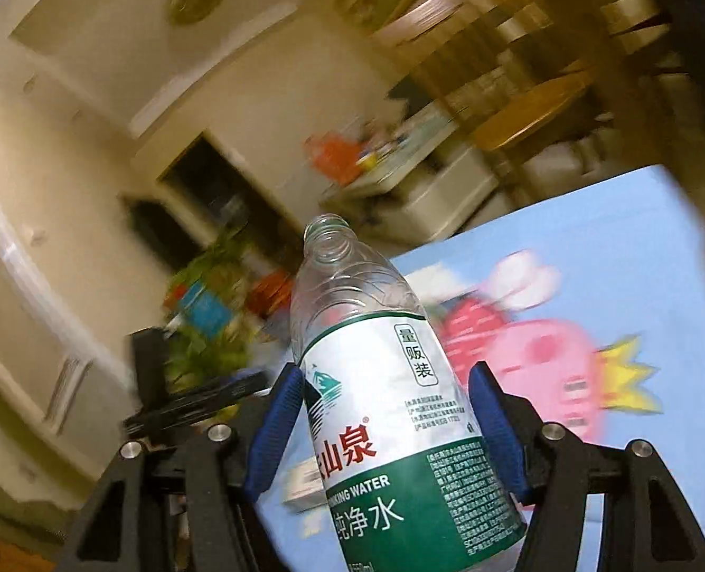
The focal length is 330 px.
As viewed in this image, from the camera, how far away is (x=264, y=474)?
7.3cm

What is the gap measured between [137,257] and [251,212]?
217.7 centimetres

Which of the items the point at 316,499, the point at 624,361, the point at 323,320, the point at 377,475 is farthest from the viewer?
the point at 316,499

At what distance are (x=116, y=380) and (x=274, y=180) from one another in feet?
9.563

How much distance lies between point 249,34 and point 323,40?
0.892 meters

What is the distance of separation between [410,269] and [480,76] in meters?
0.870

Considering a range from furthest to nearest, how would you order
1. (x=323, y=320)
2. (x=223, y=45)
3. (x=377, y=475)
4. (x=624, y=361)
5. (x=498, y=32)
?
(x=223, y=45), (x=498, y=32), (x=624, y=361), (x=323, y=320), (x=377, y=475)

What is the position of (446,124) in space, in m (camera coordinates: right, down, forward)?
(0.421, -0.753, 1.325)

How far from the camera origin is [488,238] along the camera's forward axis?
39.2cm

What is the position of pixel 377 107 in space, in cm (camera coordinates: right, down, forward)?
(25.4, -207.5, 336.0)

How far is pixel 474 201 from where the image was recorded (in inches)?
56.61

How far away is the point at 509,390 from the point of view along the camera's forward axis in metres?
0.222

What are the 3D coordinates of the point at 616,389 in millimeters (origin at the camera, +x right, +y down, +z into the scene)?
(168, 69, 150)

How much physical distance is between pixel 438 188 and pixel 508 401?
144.0cm

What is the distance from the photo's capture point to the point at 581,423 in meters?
0.156

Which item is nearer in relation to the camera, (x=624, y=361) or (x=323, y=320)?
(x=323, y=320)

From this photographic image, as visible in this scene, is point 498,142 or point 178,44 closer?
point 498,142

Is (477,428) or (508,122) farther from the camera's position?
(508,122)

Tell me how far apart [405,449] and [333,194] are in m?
2.422

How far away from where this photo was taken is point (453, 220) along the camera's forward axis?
143.6cm

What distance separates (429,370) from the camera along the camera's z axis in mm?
98

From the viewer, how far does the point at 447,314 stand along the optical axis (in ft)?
1.152

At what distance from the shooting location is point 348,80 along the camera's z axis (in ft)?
10.608
